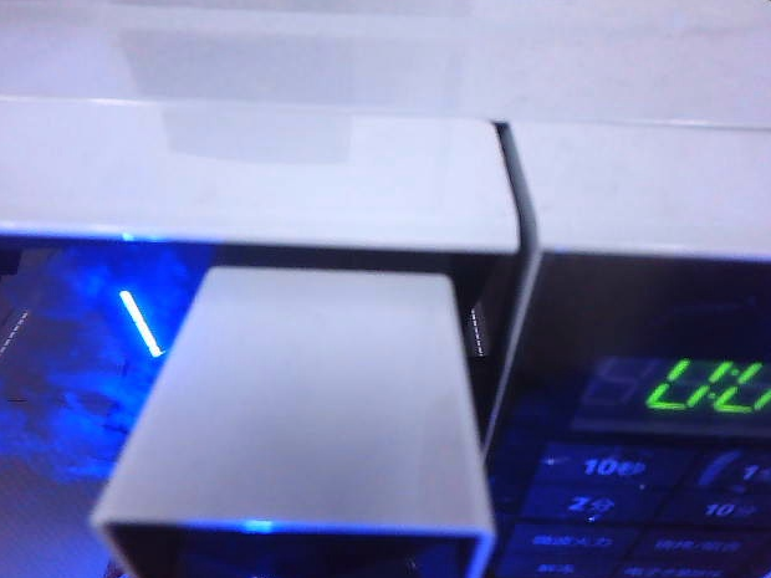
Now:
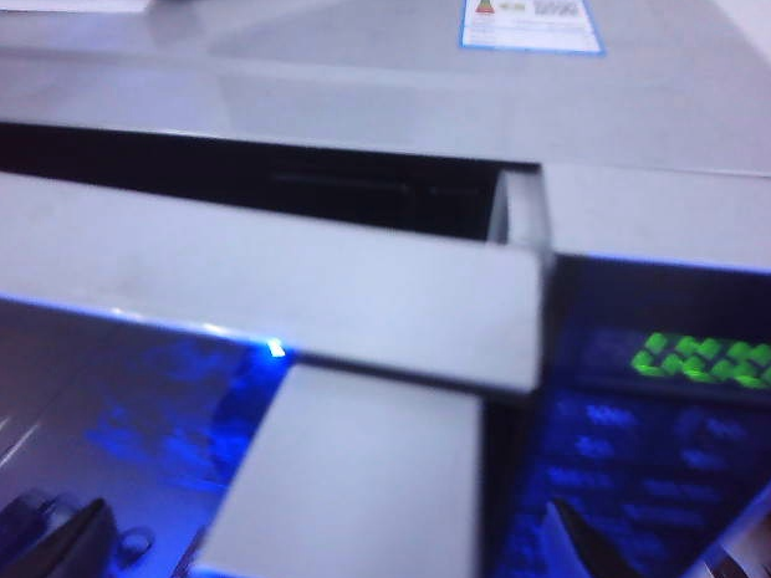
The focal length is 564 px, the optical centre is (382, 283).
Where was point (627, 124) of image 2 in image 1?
[604, 73]
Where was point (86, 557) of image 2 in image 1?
on the gripper
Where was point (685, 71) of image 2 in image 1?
[661, 14]
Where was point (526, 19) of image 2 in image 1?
out of view
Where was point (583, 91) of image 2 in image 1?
[545, 36]
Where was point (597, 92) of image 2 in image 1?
[562, 38]
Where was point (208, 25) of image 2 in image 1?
out of view
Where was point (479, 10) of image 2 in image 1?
out of view
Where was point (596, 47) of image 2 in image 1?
out of view
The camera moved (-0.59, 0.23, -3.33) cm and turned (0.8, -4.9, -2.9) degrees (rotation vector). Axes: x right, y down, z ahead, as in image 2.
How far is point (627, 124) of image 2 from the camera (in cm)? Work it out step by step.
Match in image 1: (604, 73)
Lens distortion: small
Without the rotation = (604, 73) rotated by (-0.8, 4.9, 2.9) degrees = (671, 87)
Parallax in x = 671 - 627 = 44 px
Pixels from centre = 671 - 382 = 289 px
Depth = (focal length * move right - pixels from centre * move ahead) / parallax = (564 * (-0.59) - 289 * (-3.33)) / 44 = (-332.76 - (-962.37)) / 44 = 629.61 / 44 = 14.3 cm
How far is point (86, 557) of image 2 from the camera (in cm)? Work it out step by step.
Match in image 1: it moves with the camera, so can't triangulate
Depth by eye: about 8.1 cm
